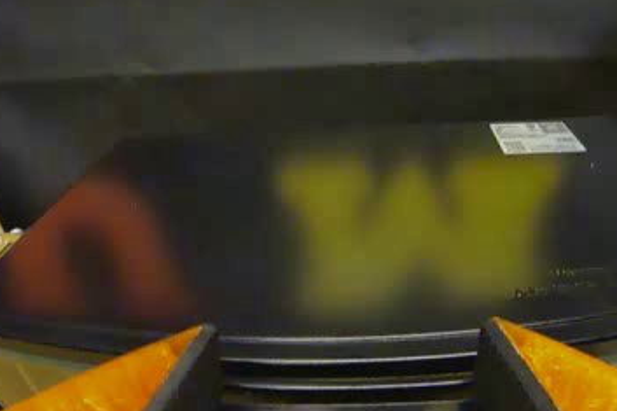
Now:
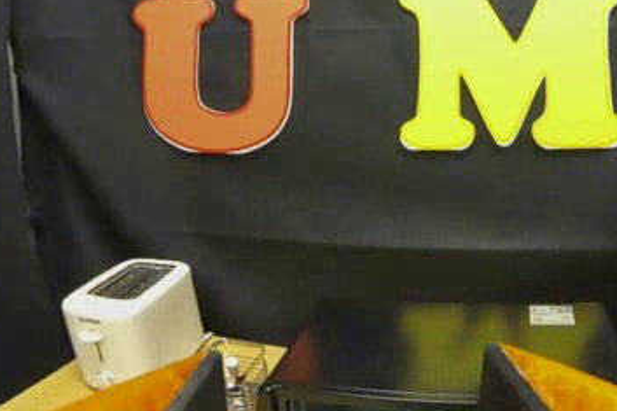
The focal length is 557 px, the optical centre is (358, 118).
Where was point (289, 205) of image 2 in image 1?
[98, 28]
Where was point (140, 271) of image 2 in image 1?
out of view
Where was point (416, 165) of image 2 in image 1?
out of view
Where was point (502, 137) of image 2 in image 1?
out of view
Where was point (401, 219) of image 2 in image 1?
[259, 31]
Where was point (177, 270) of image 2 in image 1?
out of view
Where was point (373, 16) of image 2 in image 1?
out of view
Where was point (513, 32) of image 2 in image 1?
out of view
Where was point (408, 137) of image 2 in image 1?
out of view
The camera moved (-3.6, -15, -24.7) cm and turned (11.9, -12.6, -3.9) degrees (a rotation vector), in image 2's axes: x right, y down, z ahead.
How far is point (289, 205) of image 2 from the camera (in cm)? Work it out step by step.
In image 1: (98, 28)
Lens distortion: too large to triangulate
Depth: about 81.5 cm
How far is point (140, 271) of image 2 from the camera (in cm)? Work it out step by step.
In image 1: out of view, so can't triangulate
Depth: about 70.2 cm
